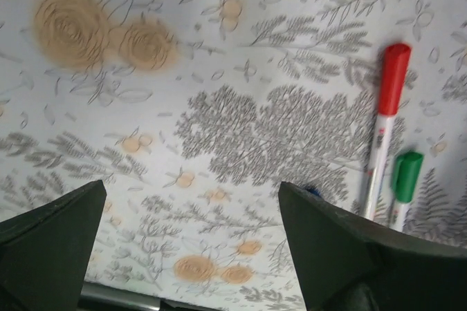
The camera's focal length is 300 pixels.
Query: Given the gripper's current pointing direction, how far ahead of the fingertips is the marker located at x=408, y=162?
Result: about 4 cm
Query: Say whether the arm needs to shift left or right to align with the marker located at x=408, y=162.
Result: right
